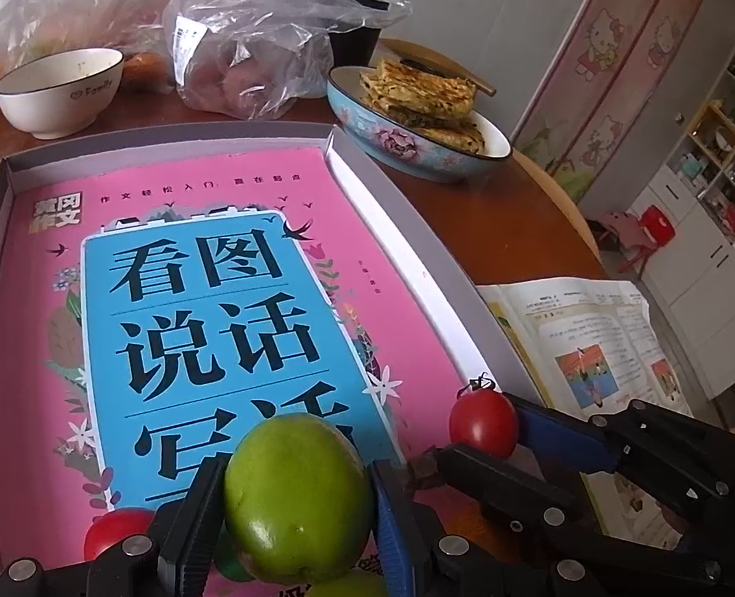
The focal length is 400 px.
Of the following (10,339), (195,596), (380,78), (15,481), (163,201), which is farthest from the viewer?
(380,78)

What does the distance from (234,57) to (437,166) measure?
0.187 m

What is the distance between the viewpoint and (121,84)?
0.979 feet

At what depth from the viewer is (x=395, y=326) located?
200mm

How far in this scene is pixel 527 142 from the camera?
1.590m

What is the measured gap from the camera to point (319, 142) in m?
0.274

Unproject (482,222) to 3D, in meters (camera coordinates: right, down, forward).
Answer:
(0.100, -0.068, 0.335)

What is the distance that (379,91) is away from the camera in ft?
1.052

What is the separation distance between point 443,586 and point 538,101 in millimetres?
1766

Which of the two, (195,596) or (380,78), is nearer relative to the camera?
(195,596)

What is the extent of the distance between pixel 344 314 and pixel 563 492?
126 millimetres

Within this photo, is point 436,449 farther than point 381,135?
No

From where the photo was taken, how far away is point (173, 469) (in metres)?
0.119

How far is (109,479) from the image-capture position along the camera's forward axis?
107mm

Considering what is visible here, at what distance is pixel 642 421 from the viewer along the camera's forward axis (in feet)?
0.440

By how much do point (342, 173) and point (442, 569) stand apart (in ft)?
0.812

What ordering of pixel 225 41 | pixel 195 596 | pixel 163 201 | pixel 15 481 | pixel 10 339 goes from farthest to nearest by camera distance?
1. pixel 225 41
2. pixel 163 201
3. pixel 10 339
4. pixel 15 481
5. pixel 195 596

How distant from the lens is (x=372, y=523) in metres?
0.099

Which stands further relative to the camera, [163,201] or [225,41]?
[225,41]

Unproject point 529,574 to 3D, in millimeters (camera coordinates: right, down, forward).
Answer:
(40, 58, 69)

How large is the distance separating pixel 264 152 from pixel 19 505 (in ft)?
0.817

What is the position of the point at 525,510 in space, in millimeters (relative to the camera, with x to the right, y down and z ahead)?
(53, 63, 106)

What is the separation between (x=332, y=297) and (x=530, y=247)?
22.9 cm
